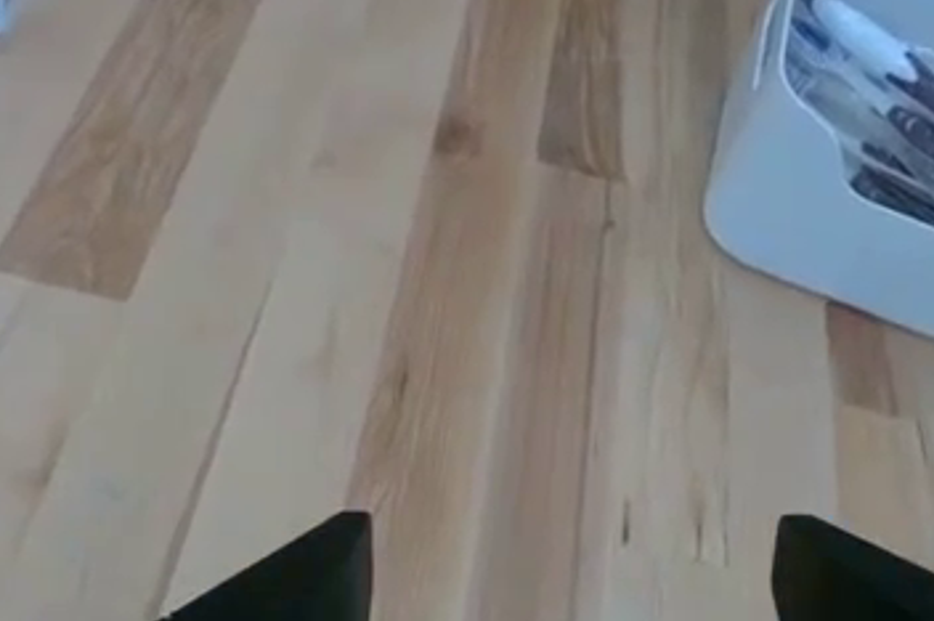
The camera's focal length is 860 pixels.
Is it true that the toothbrush at 879,51 is anywhere but the right half of the image?
=> no
During a left-to-right gripper sweep in the camera's view, is the toothbrush at 879,51 reached before or after the gripper's present spot?
=> after
